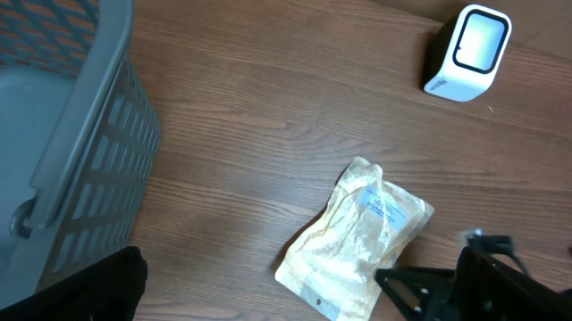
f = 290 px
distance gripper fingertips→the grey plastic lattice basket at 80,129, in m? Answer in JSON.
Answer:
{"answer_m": 0.141}
